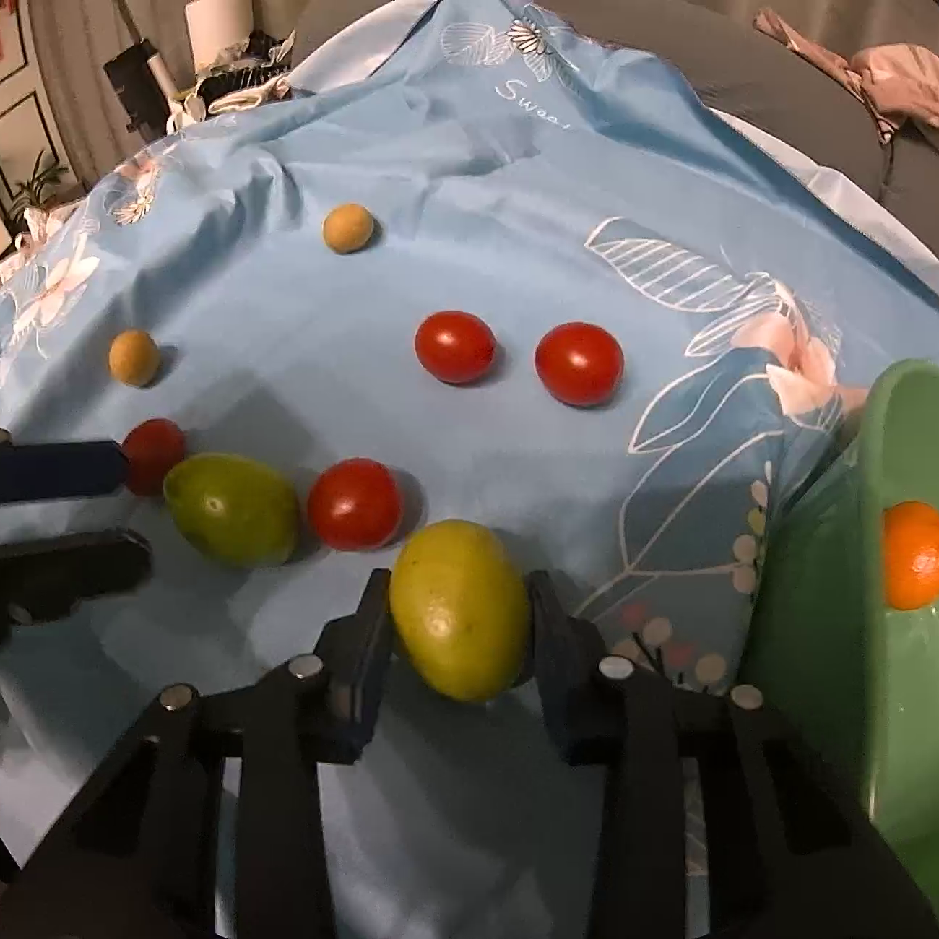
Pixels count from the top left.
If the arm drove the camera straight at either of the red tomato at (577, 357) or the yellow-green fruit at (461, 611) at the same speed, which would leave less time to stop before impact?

The yellow-green fruit.

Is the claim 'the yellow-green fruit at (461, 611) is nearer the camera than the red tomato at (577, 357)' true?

Yes.

